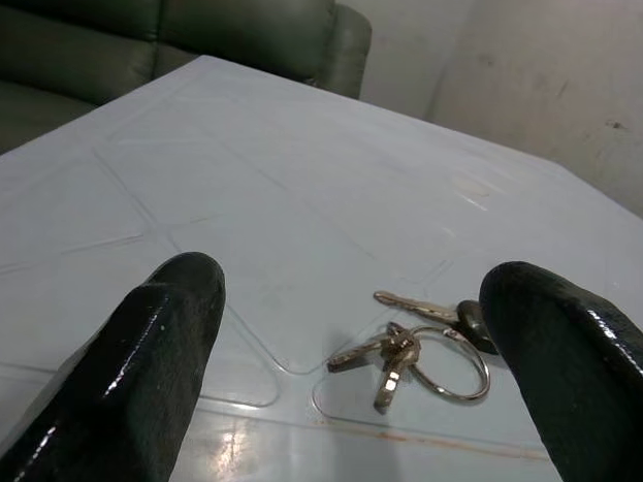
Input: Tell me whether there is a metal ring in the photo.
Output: Yes, there is.
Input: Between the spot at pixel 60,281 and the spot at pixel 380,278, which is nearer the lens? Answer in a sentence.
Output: Checking the spot at pixel 380,278 against the spot at pixel 60,281, the one with less depth is the spot at pixel 60,281.
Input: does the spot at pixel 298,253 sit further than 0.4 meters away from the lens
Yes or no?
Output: no
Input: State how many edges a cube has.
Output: 12 edges
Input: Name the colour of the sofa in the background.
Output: Dark green
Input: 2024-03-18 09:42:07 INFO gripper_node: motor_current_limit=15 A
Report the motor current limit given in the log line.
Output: The motor current limit is 15 A.
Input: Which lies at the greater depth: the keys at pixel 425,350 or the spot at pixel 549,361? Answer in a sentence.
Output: Of the keys at pixel 425,350 and the spot at pixel 549,361, the one sitting further away is the keys at pixel 425,350.
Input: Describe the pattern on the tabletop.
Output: The tabletop has thin moulded lines that form angular shapes with rounded corners.
